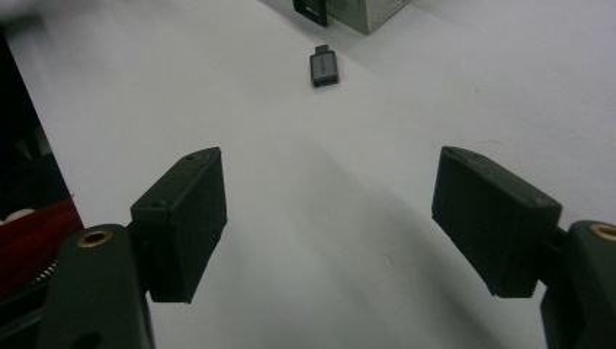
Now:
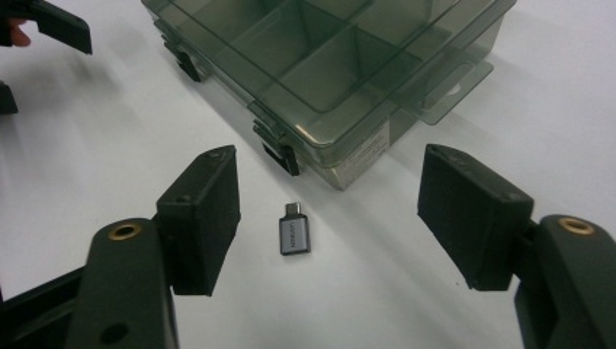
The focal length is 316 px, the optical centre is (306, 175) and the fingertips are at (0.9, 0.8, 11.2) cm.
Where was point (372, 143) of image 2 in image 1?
out of view
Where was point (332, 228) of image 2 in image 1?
[359, 63]
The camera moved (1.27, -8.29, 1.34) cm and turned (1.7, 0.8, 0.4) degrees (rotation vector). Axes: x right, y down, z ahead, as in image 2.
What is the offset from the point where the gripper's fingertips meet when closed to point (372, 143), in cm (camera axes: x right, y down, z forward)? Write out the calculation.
Same point in image 1: out of view, so can't triangulate
Depth by eye ≈ 15.4 cm
Right of the camera = (x - centre x) · depth / focal length = (372 - 306) · 15.4 / 316 = 3.2 cm
Down from the camera = (y - centre y) · depth / focal length = (143 - 175) · 15.4 / 316 = -1.6 cm
Offset = (right, down, depth) - fingertips = (3.2, -1.6, 15.4) - (0.9, 0.8, 11.2) = (2.3, -2.4, 4.2) cm
Is that point where the fingertips would close? no
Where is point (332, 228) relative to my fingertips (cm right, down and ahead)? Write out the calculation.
Same point in image 1: (359, 63)
Lens distortion: small
Without the rotation = (359, 63) rotated by (-1.7, -0.8, -0.4) degrees = (353, 73)
Disparity in y = 73 - 228 = -155 px
Pixels from centre = 73 - 175 = -102 px
Depth = (focal length · move down - pixels from centre · move ahead) / disparity = (316 · (-8.29) - (-102) · 1.34) / (-155) = (-2619.64 - (-136.68)) / (-155) = -2482.96 / (-155) = 16.0 cm
Right of the camera = (x - centre x) · depth / focal length = (332 - 306) · 16.0 / 316 = 1.3 cm
Down from the camera = (y - centre y) · depth / focal length = (228 - 175) · 16.0 / 316 = 2.7 cm
Offset = (right, down, depth) - fingertips = (1.3, 2.7, 16.0) - (0.9, 0.8, 11.2) = (0.4, 1.9, 4.8) cm
Is that point where the fingertips would close? no
